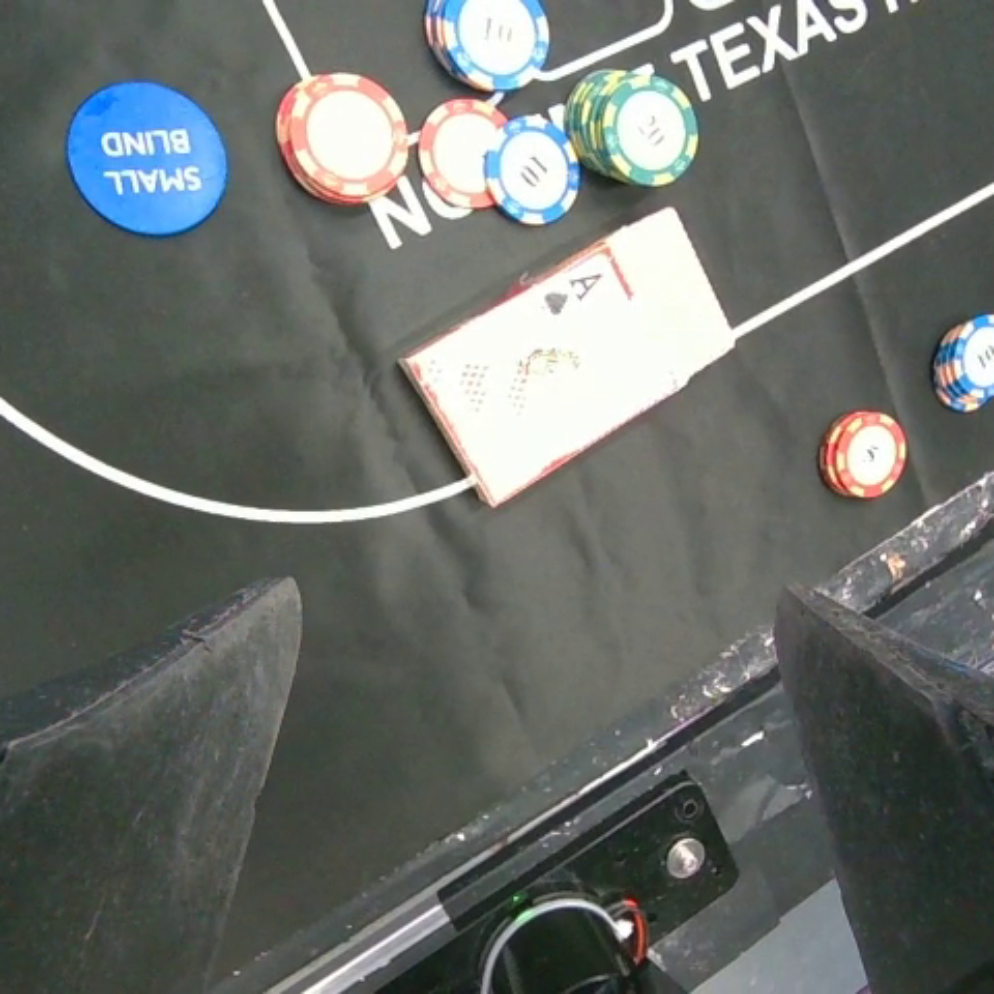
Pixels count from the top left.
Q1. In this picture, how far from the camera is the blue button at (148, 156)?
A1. 0.272 m.

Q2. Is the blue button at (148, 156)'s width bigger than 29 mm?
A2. Yes.

